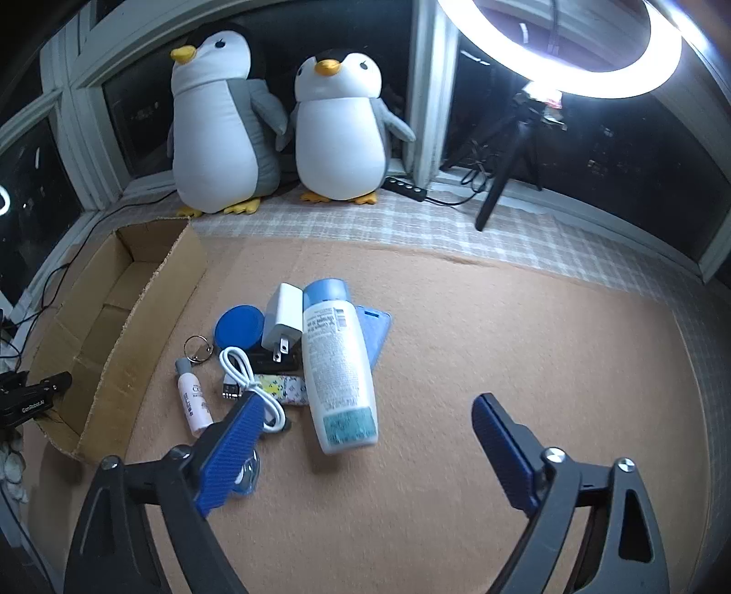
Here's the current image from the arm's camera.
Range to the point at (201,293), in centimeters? ~27 centimeters
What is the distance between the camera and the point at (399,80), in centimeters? ~31 centimeters
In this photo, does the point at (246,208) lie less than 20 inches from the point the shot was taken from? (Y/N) Y
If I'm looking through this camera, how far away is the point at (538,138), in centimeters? ~33 centimeters
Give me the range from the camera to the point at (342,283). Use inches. ~10 inches
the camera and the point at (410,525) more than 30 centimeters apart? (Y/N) N
